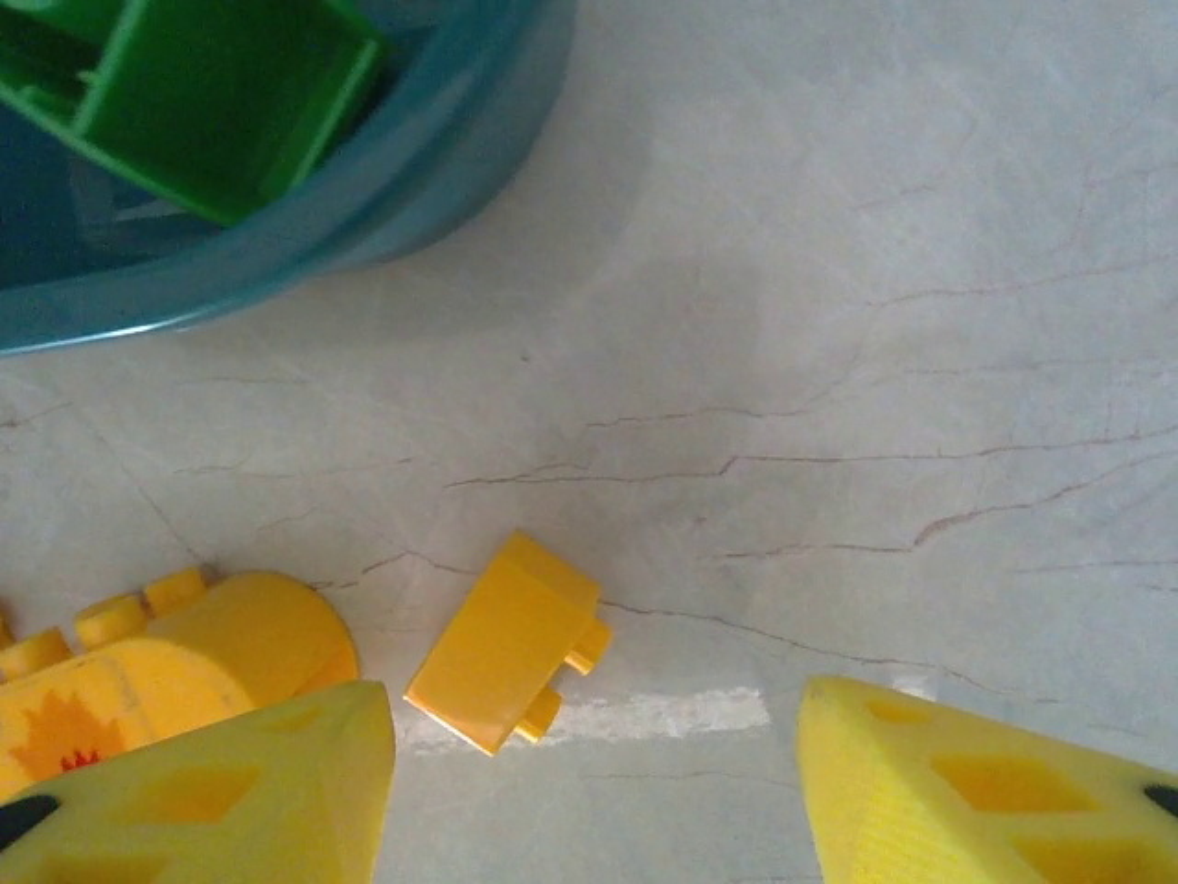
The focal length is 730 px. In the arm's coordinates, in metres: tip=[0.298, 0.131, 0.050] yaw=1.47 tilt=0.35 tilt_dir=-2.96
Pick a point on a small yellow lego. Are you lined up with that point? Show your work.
Small yellow lego: at (508, 643)
Where the gripper would land: (609, 630)
Error right in the picture ≈ -0.016 m
Error up in the picture ≈ -0.001 m
Picture right, in the arm's axes = (cos(yaw), sin(yaw)) = (cos(1.47), sin(1.47)) = (0.101, 0.995)
Picture up, in the arm's axes = (-sin(yaw), cos(yaw)) = (-0.995, 0.101)
Move = error right × picture right + error up × picture up = -0.016 × (0.101, 0.995) + (-0.001) × (-0.995, 0.101) = (-0.001, -0.016) m
Goal = tip + move = (0.298, 0.131) + (-0.001, -0.016) = (0.297, 0.115) m
Distance to move = √((-0.001)² + (-0.016)²) = 0.016 m
Lined up (within 0.02 m)? 0.016 < 0.02, so yes
